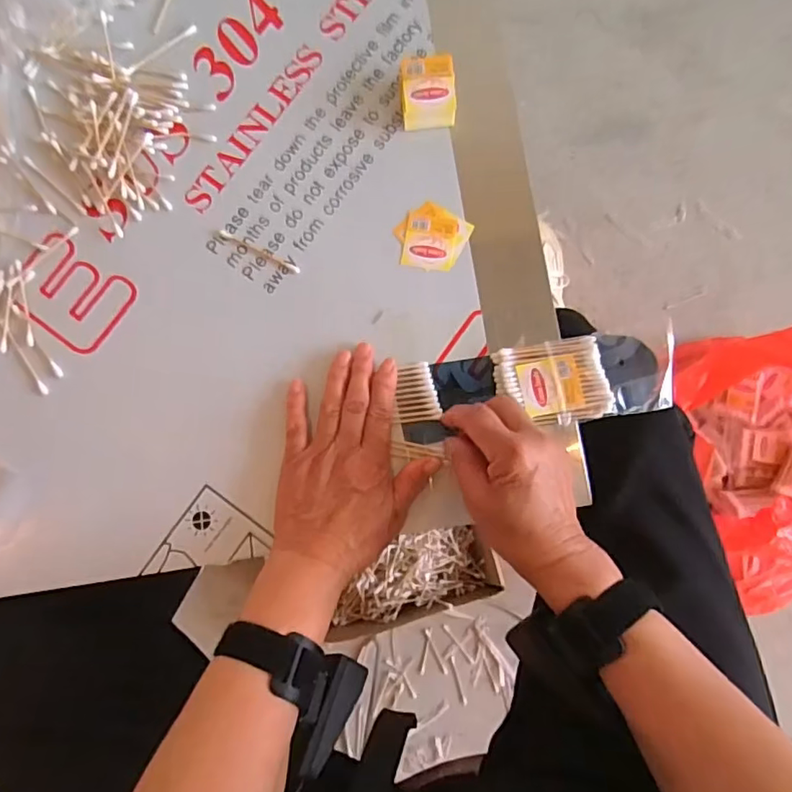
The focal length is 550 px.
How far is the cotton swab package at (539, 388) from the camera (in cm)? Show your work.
Endpoints: (393, 416), (673, 367)
True span ≈ 21.4 cm
Span in the image = sqrt((673 - 393)^2 + (416 - 367)^2) = 284 px
Depth = focal length * true span / span in the image = 550 * 21.4 / 284 = 41.4 cm
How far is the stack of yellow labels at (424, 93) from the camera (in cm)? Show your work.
Endpoints: (427, 55), (427, 129)
True span ≈ 5.9 cm
Span in the image = 129 - 55 = 74 px
Depth = focal length * true span / span in the image = 550 * 5.9 / 74 = 43.9 cm
